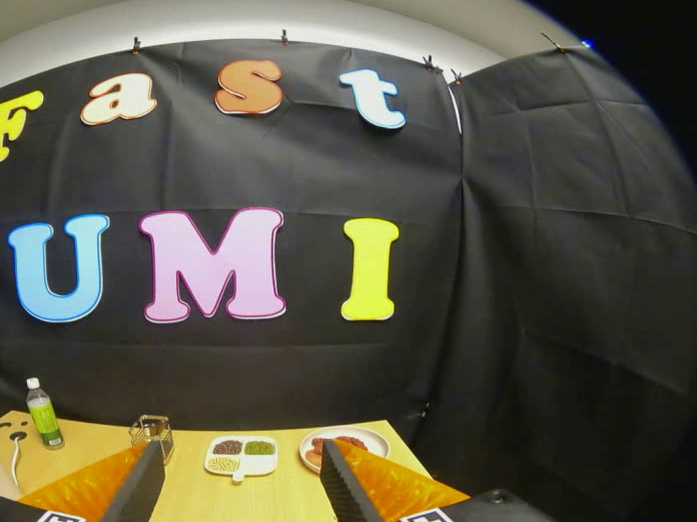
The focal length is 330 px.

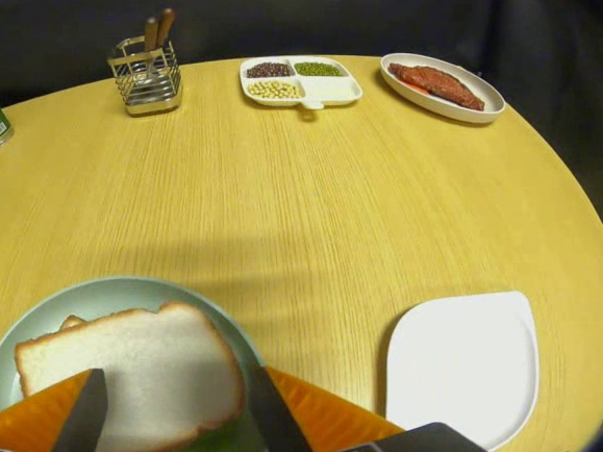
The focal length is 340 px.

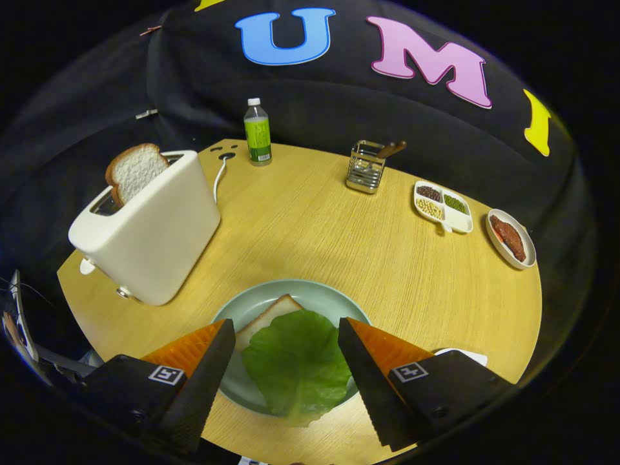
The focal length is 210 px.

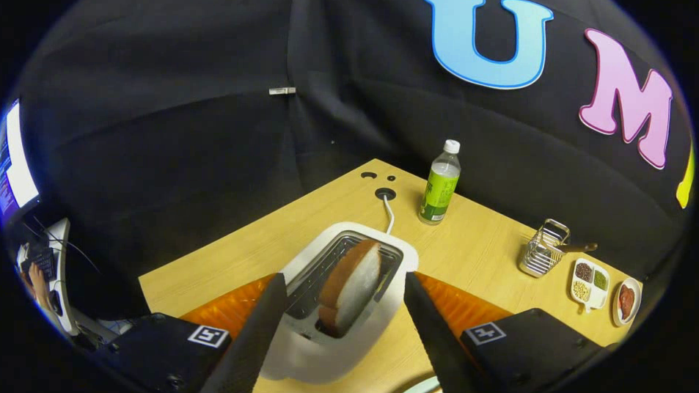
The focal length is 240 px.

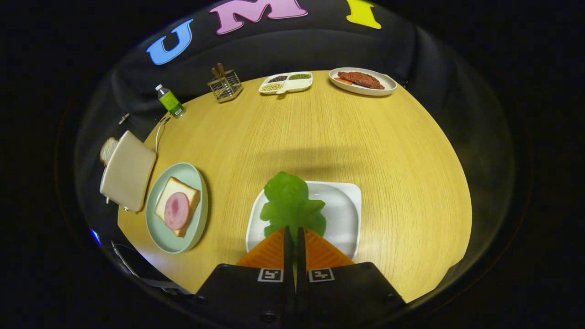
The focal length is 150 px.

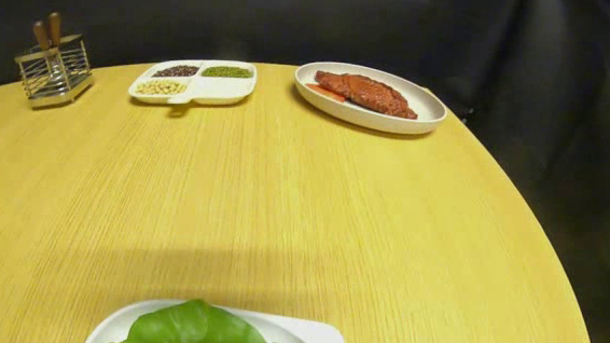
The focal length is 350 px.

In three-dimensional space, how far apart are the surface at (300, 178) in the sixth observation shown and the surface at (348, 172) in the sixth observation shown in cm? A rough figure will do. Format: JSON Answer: {"estimate_cm": 5}
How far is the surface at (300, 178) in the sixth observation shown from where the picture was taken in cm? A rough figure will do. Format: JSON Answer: {"estimate_cm": 32}
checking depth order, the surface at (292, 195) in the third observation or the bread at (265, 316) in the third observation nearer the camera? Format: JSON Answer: {"estimate": "bread at (265, 316) in the third observation"}
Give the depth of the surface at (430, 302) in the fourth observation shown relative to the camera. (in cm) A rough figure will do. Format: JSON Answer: {"estimate_cm": 11}
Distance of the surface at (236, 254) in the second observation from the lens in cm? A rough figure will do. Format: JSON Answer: {"estimate_cm": 26}
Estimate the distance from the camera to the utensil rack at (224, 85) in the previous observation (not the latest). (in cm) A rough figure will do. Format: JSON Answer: {"estimate_cm": 36}
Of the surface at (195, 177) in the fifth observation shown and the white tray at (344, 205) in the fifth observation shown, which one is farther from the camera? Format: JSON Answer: {"estimate": "surface at (195, 177) in the fifth observation shown"}
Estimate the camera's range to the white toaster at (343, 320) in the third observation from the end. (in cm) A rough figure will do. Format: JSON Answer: {"estimate_cm": 17}
